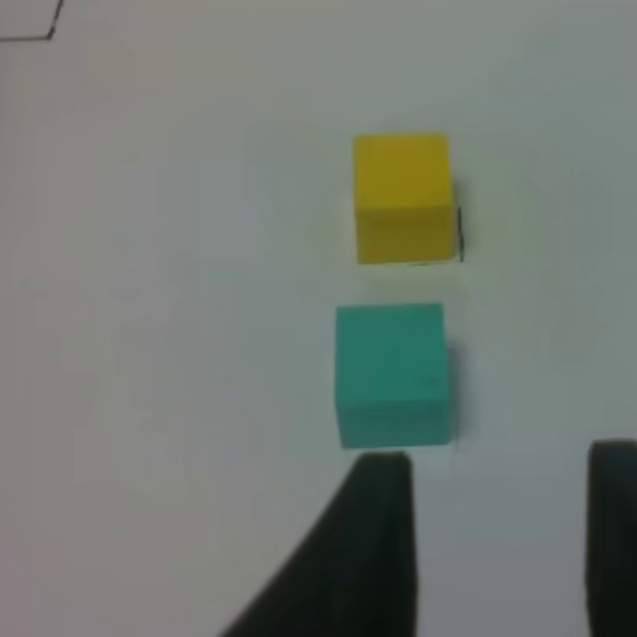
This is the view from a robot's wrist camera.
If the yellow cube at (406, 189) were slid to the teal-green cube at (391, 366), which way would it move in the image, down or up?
down
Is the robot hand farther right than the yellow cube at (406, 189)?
Yes.
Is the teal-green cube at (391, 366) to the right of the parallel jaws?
No.
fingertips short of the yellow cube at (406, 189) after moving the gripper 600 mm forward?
No.
